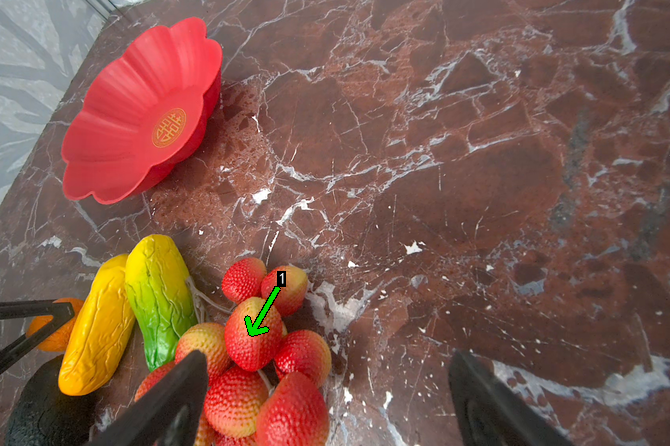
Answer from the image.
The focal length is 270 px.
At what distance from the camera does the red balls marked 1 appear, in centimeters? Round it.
around 16 centimeters
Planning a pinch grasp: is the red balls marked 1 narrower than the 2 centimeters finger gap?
no
